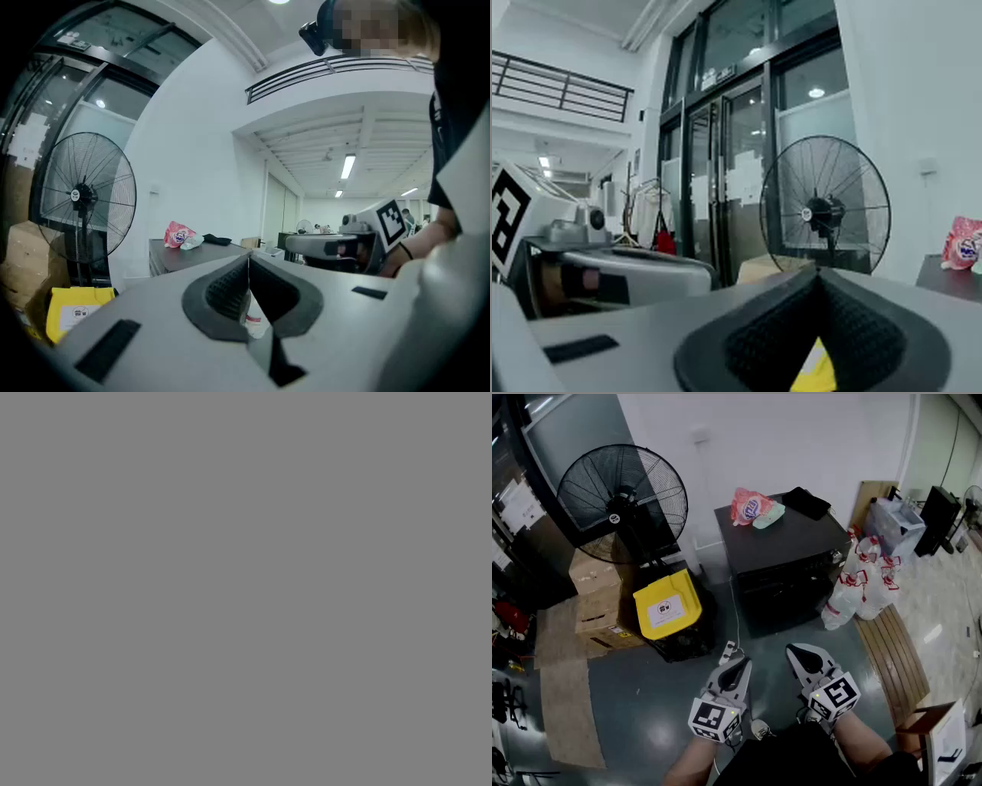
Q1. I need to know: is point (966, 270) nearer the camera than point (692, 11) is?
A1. Yep

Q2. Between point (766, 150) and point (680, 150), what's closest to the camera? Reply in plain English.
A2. Point (766, 150) is nearer the lens.

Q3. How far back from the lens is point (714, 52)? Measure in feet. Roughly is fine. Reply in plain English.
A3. Roughly 11 feet from the viewpoint.

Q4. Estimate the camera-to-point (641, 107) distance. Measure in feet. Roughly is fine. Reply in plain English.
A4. Around 15 feet.

